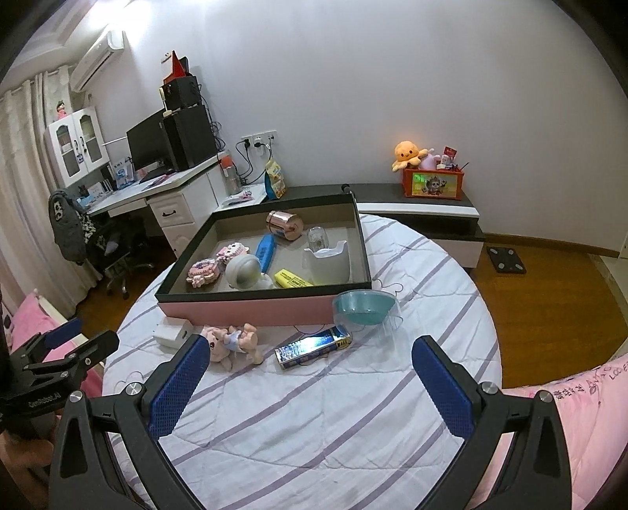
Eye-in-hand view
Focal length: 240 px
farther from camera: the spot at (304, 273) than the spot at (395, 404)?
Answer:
yes
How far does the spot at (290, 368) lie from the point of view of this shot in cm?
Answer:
24.0 centimetres
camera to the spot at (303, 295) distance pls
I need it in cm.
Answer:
25.4 centimetres
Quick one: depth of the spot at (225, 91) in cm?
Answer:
115.7 centimetres
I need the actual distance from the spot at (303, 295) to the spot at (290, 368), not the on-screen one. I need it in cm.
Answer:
7.9 centimetres
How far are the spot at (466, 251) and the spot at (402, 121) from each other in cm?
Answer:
79.4 centimetres
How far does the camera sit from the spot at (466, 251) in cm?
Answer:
108.7 centimetres
